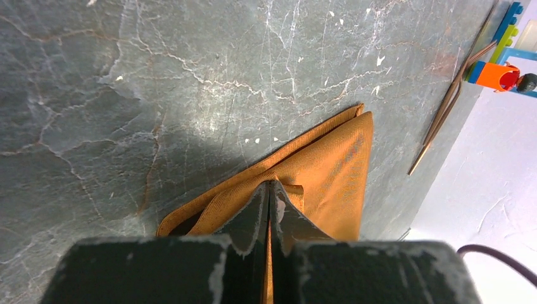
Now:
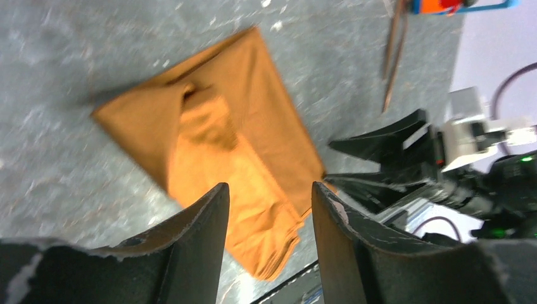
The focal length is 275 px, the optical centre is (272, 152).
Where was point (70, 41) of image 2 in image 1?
[140, 108]
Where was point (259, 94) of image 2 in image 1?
[339, 174]
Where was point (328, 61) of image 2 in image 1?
[396, 128]
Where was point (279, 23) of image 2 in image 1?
[380, 86]
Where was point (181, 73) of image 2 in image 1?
[271, 152]
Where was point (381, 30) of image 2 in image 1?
[440, 95]
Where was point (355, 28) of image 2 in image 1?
[427, 93]
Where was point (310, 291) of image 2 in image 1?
out of view
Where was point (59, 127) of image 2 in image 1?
hidden
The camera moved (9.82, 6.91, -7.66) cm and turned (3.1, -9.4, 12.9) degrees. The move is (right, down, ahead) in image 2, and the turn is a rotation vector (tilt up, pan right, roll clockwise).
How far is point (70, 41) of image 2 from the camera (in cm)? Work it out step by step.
Match in image 1: (140, 108)
Lens distortion: small
Corrected for the turn = (140, 108) rotated by (-3.1, 9.4, -12.9) degrees = (188, 149)
Shift in x = 188 - 70 = 118 px
Pixels from centre = 188 - 272 = -84 px
Depth = (focal length * move right - pixels from centre * move ahead) / shift = (275 * 9.82 - (-84) * (-7.66)) / 118 = (2700.5 - 643.44) / 118 = 2057.06 / 118 = 17.4 cm
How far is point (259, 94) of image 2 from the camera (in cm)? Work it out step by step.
Match in image 1: (339, 174)
Lens distortion: small
Corrected for the turn = (339, 174) rotated by (-3.1, 9.4, -12.9) degrees = (395, 169)
Shift in x = 395 - 259 = 136 px
Pixels from centre = 395 - 272 = 123 px
Depth = (focal length * move right - pixels from centre * move ahead) / shift = (275 * 9.82 - 123 * (-7.66)) / 136 = (2700.5 - (-942.18)) / 136 = 3642.68 / 136 = 26.8 cm
